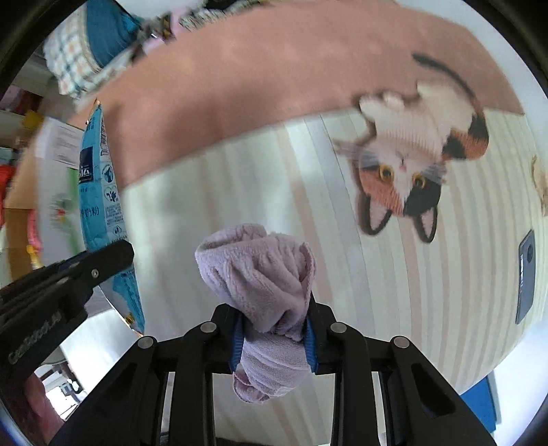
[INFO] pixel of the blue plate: no blue plate in view
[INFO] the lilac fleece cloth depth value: 0.086 m
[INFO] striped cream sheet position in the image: (x=240, y=178)
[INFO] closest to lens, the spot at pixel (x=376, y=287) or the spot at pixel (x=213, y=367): the spot at pixel (x=213, y=367)
